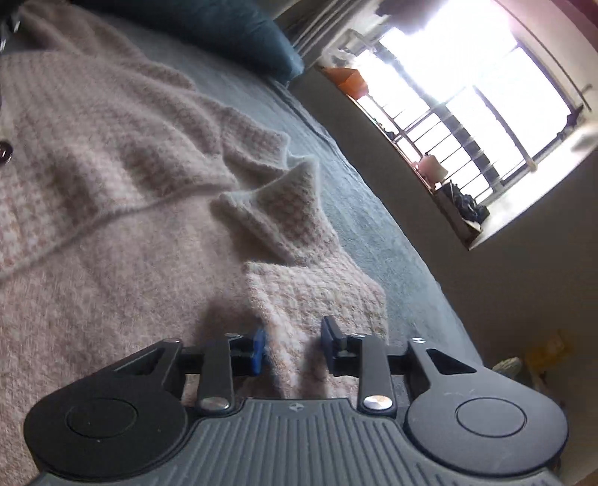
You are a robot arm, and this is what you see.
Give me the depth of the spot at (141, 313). 15.8 centimeters.
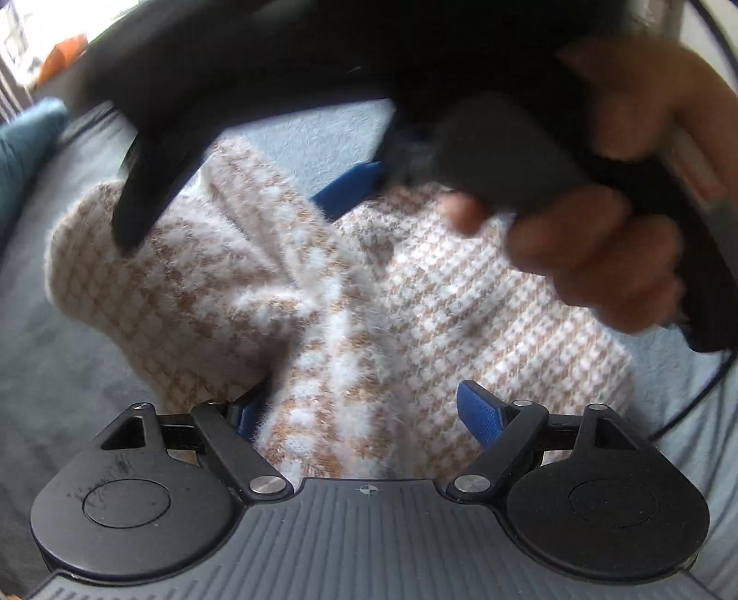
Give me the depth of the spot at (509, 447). 7.7 centimeters.
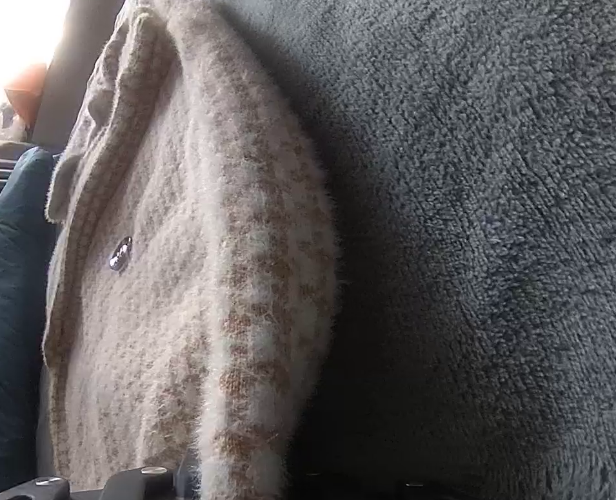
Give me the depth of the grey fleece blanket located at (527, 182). 10.5 centimeters.
